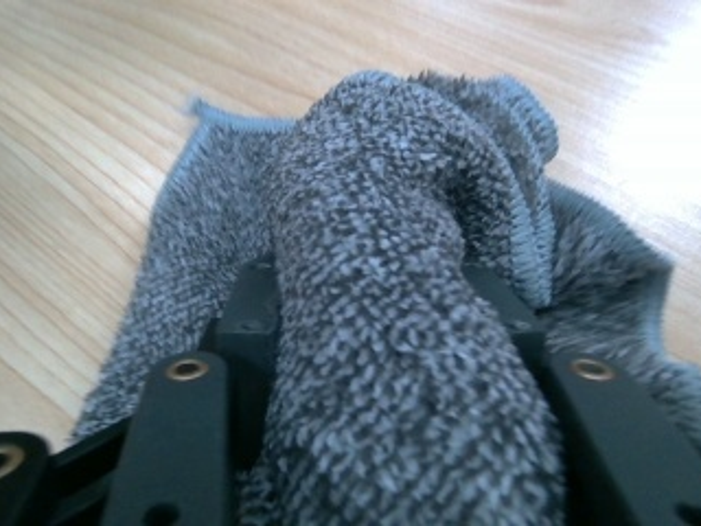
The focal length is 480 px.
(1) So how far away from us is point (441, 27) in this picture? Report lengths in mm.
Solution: 177
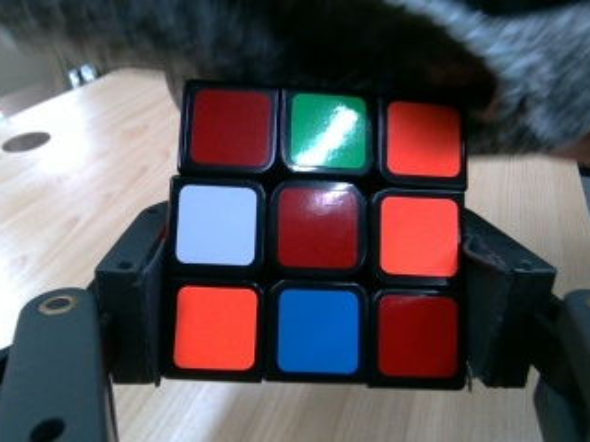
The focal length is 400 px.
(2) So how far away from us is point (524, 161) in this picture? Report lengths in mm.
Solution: 368
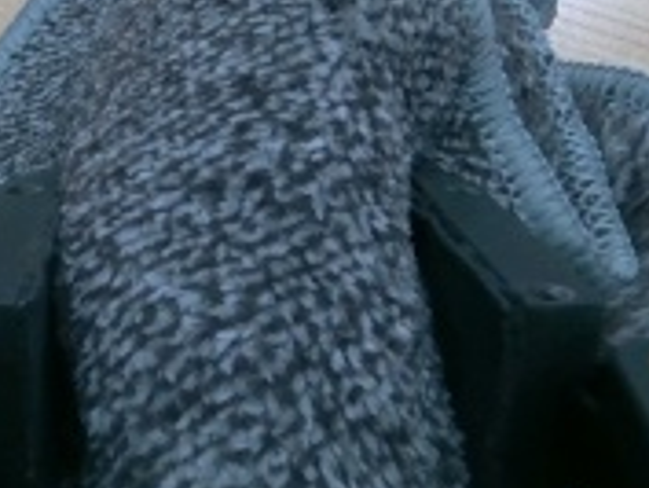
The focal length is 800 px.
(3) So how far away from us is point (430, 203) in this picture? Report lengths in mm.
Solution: 91
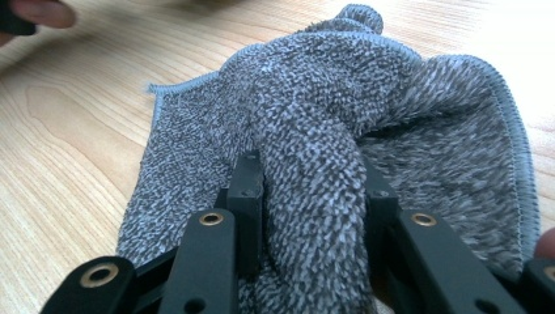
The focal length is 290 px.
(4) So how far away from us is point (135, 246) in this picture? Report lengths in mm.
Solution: 87
